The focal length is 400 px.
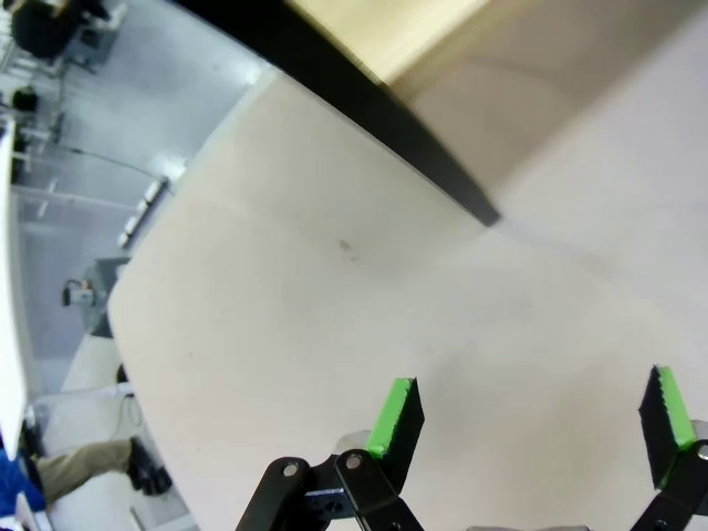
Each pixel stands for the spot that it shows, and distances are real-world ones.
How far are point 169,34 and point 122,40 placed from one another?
1.325 ft

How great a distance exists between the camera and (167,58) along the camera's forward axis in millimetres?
1393

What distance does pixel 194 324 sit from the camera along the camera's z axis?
256 millimetres

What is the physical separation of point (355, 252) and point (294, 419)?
0.110 m

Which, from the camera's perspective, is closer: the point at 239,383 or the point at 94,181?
the point at 239,383

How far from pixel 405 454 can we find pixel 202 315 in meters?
0.188

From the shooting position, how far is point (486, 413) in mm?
215

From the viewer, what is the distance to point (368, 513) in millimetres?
77

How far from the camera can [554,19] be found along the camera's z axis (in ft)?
0.745

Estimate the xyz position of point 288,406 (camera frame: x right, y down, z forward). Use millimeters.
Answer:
(-46, 75, 238)

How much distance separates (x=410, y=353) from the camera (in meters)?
0.227

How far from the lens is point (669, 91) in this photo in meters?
0.205

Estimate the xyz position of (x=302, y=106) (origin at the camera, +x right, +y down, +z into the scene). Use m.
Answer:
(-0.041, -0.125, 0.257)

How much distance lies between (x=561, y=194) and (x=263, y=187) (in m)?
0.190

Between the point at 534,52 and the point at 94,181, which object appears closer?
the point at 534,52

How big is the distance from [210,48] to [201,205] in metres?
1.498

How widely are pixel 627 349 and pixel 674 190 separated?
0.111 metres

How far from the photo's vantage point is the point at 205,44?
135.0 cm

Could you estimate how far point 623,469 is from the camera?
194 millimetres

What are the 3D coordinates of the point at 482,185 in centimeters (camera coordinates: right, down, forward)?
(7.3, -6.1, 22.7)
